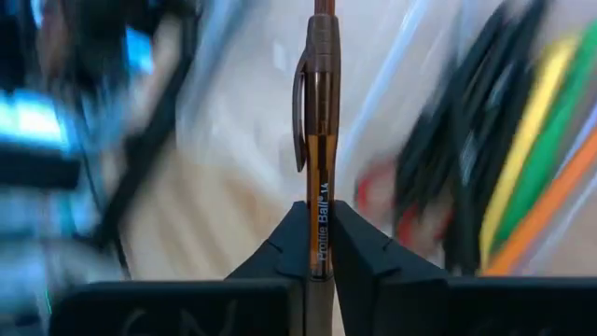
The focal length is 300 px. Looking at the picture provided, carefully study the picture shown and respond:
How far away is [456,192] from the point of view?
0.605ft

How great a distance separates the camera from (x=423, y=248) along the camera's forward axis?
0.200 meters

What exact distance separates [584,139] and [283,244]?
181 millimetres

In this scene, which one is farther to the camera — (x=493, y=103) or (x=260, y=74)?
(x=260, y=74)

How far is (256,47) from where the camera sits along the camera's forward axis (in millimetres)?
343

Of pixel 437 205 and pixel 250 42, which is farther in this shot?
pixel 250 42

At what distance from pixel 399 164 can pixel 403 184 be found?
0.047ft

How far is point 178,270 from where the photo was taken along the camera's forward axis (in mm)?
375

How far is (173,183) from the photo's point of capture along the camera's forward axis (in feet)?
1.350

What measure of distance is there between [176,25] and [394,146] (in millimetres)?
305

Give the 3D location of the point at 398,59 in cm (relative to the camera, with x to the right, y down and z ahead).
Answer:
(7.9, -8.4, 23.3)

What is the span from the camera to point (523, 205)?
6.50 inches

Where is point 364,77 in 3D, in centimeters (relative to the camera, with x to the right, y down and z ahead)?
(5.6, -7.5, 25.1)

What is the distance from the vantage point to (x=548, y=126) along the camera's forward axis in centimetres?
16.4

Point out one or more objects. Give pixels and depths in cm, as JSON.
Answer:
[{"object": "thin brown translucent pen", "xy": [319, 140], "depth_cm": 9.6}]

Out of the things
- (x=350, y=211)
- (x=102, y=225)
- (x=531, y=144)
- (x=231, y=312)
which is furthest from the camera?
(x=102, y=225)

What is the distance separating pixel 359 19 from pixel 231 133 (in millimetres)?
179

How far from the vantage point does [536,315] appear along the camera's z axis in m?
0.035
